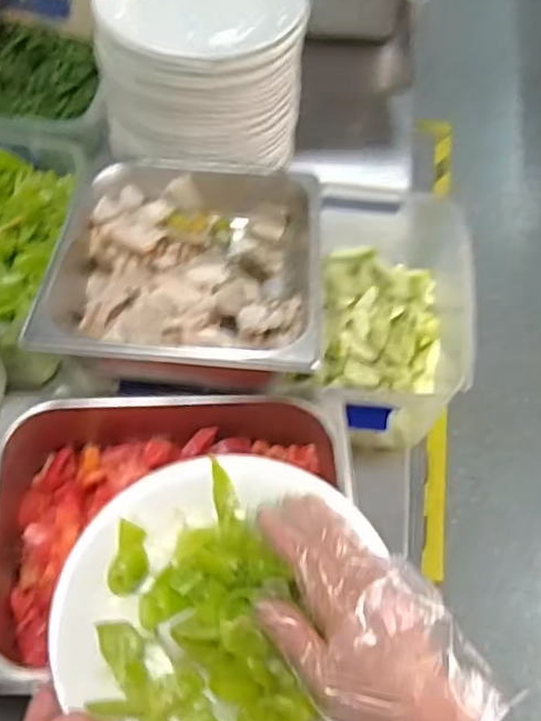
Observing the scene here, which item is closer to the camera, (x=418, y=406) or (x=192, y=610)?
(x=192, y=610)

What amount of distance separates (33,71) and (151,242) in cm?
41.9

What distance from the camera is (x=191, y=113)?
855mm

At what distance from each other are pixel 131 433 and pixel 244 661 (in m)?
0.37

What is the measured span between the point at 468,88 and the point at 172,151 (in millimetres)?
1969

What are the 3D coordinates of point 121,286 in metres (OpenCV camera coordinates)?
(-0.164, -0.080, 0.781)

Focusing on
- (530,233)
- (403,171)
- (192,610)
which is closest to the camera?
(192,610)

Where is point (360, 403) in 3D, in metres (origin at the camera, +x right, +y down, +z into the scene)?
(0.091, 0.046, 0.723)

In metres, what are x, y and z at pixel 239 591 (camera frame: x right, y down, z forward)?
(-0.019, 0.144, 0.425)

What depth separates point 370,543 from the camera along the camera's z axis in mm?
482

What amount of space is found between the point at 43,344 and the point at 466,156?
2.30 m

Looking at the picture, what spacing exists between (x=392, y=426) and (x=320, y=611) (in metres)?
0.45

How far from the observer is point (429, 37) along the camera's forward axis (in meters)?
2.64

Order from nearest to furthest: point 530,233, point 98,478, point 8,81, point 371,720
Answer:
point 371,720 → point 98,478 → point 8,81 → point 530,233

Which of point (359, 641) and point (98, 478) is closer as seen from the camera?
point (359, 641)

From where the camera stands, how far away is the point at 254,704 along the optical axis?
0.41 metres

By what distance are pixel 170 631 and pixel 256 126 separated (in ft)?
2.10

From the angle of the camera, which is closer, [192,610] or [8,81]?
[192,610]

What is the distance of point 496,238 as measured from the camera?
265.1 cm

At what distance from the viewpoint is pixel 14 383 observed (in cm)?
84.3

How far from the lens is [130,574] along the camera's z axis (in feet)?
1.53

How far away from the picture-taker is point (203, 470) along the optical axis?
513 mm

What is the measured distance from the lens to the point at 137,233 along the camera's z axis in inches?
32.73
